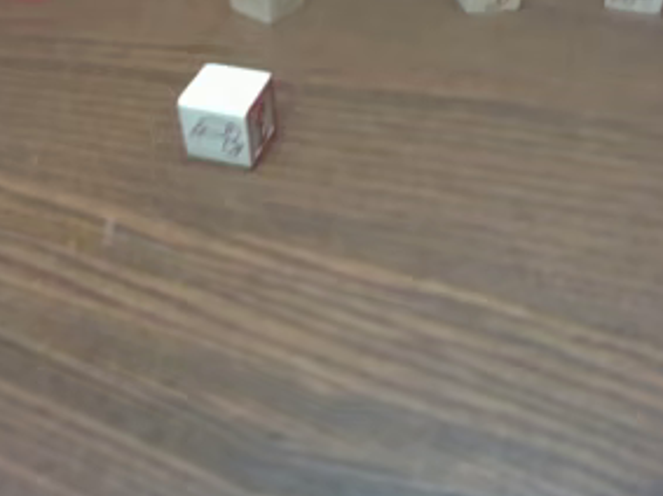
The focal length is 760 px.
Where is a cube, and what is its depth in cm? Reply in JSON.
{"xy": [226, 106], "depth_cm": 30.4}
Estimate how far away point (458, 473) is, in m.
0.216
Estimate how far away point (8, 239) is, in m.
0.293
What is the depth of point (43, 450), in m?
0.225
